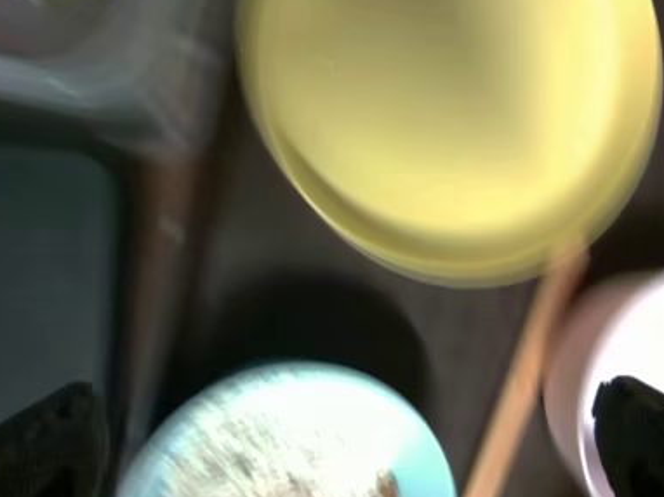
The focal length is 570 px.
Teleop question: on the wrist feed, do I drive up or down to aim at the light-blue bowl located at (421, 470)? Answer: Down.
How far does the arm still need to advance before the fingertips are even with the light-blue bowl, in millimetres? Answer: 104 millimeters.
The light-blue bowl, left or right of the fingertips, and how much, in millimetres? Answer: Right 34 millimeters.
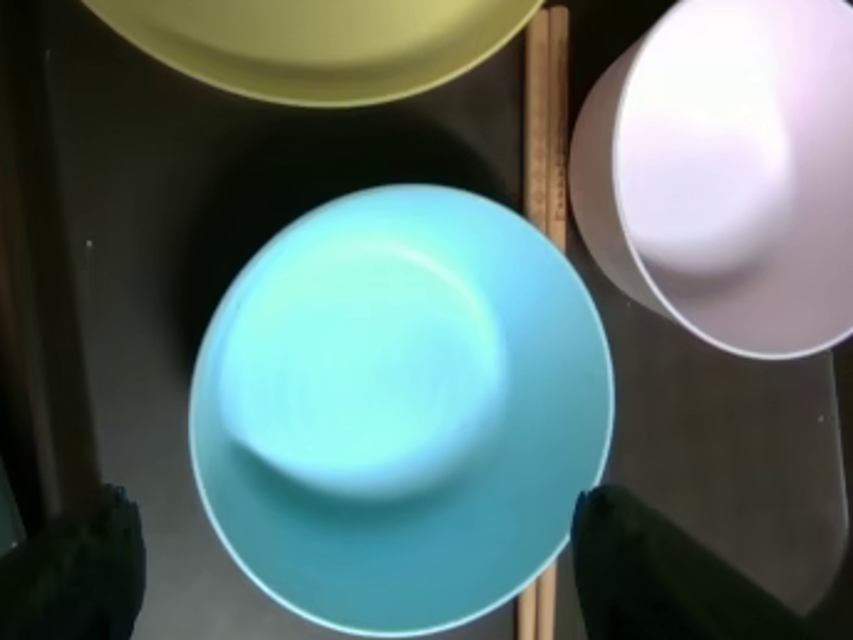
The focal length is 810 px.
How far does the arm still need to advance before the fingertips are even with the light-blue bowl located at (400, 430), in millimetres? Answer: 135 millimeters.
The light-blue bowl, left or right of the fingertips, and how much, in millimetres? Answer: Right 16 millimeters.
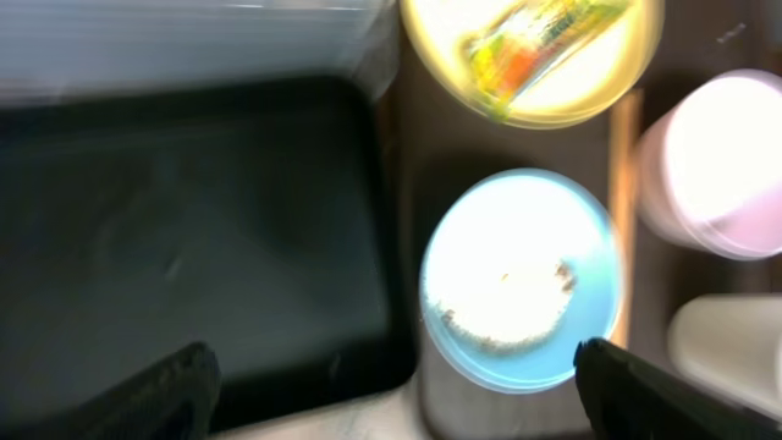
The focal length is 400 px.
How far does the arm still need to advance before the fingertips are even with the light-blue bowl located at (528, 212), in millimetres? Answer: 178 millimeters.
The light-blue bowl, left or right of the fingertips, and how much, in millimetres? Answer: Right 93 millimeters.
